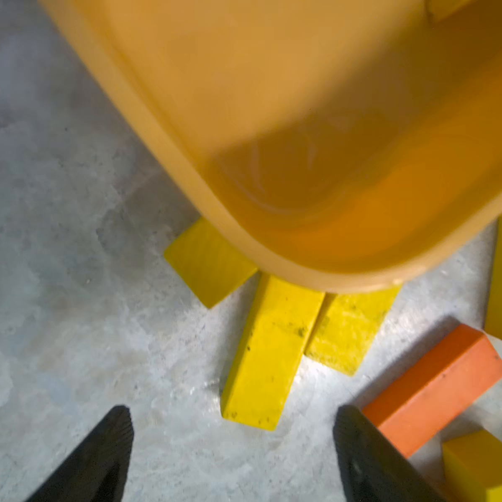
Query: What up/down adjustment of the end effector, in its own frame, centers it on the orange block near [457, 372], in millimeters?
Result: It's 30 millimeters down.
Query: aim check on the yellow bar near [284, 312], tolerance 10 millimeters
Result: no
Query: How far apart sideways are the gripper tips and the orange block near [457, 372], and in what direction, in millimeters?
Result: 117 millimeters right, more or less.
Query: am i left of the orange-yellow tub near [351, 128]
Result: yes
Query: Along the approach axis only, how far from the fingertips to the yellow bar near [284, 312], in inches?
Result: I'd say 1.8 inches.
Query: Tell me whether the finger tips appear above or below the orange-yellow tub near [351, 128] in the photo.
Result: In the photo, the finger tips are below the orange-yellow tub near [351, 128].
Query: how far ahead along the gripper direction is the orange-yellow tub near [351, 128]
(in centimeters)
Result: Approx. 8.2 centimeters.
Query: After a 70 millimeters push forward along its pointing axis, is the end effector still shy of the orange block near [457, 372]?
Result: no
